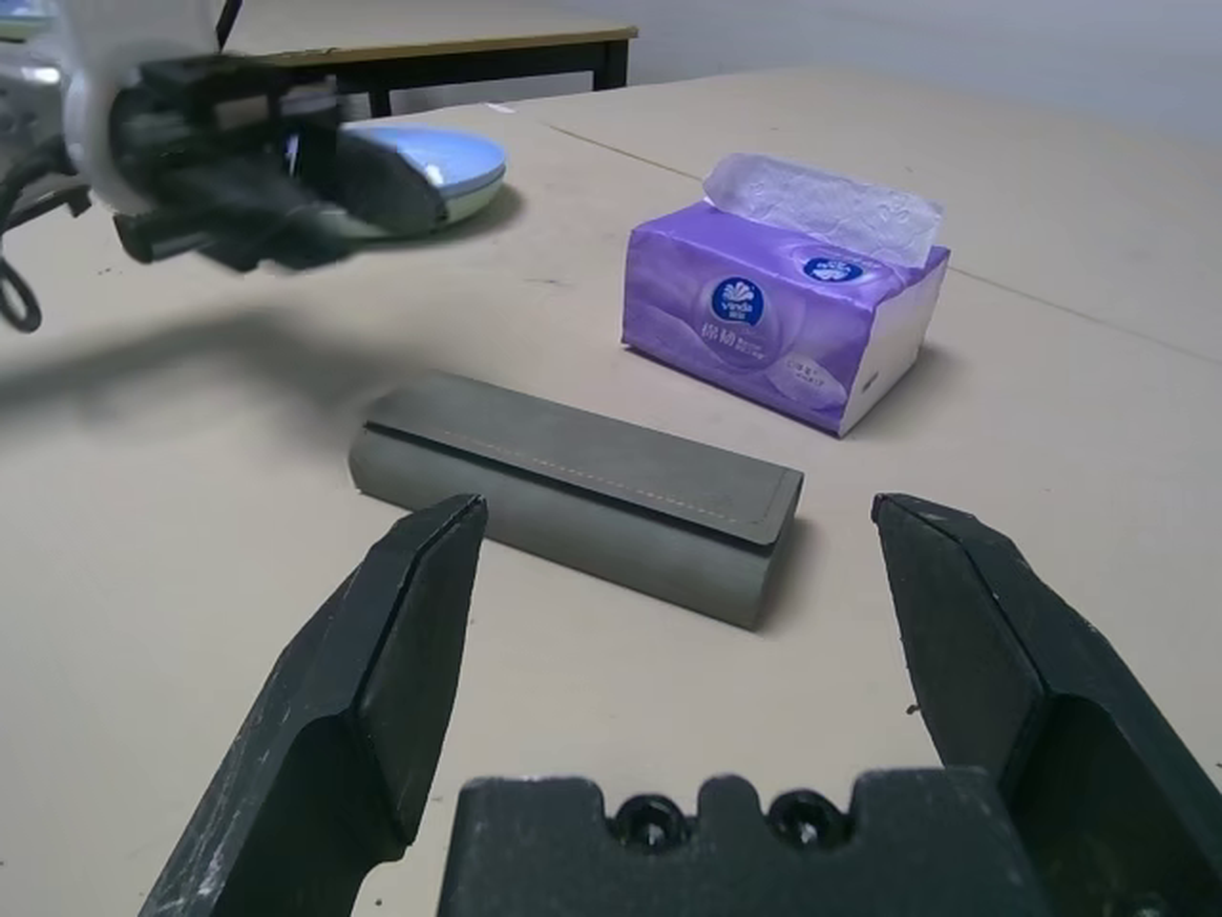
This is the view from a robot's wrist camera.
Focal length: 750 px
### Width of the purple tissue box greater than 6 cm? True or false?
True.

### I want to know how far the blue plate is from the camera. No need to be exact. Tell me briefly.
The camera is separated from the blue plate by 60 cm.

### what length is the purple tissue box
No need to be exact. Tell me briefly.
The real-world length of the purple tissue box comes to approximately 14 cm.

